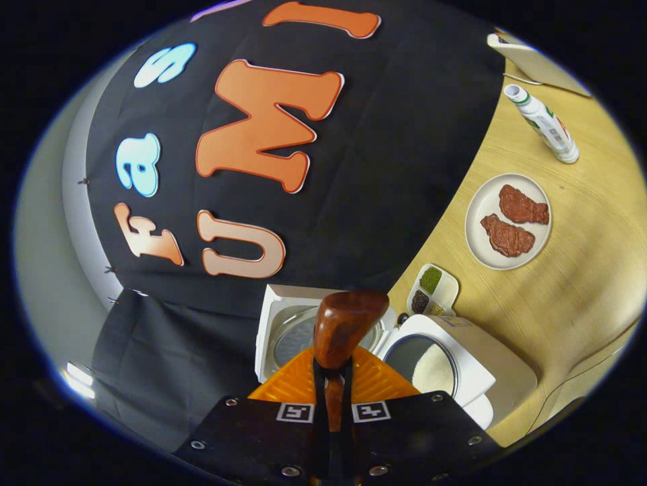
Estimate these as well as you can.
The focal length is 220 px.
measured depth of the point at (230, 275) (millimeters): 715
lens-to-point at (267, 319) distance (millimeters): 252
the point at (333, 370)-to-point at (213, 209) depth gap (millimeters): 459
the point at (270, 190) depth (from camera) (millimeters): 543
the point at (235, 185) range from camera (millimeters): 526
the point at (362, 94) z-depth (millimeters): 391
the point at (270, 190) distance from the point at (213, 209) (millimeters): 187
